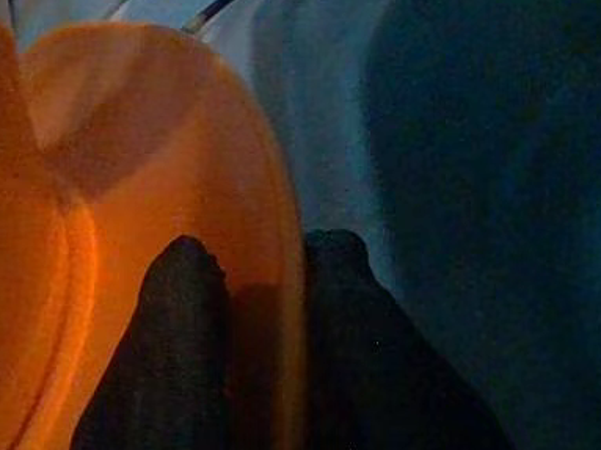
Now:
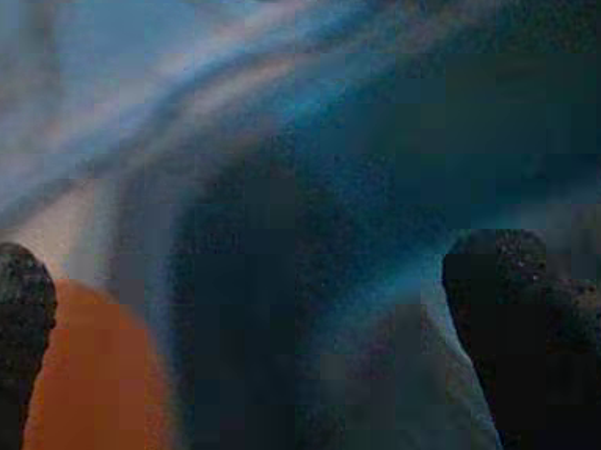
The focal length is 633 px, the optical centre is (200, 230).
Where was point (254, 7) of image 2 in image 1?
out of view
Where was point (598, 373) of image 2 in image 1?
on the gripper
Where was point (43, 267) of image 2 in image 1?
on the gripper
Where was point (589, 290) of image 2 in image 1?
on the gripper
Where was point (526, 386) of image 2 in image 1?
on the gripper
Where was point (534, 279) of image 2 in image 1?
on the gripper
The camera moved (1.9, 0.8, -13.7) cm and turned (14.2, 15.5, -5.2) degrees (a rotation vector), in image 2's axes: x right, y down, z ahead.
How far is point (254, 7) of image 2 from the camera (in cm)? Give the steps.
Match in image 1: out of view, so can't triangulate
Depth ≈ 45.3 cm
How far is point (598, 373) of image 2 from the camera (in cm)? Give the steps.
Match in image 1: it moves with the camera, so can't triangulate
Depth ≈ 6.8 cm
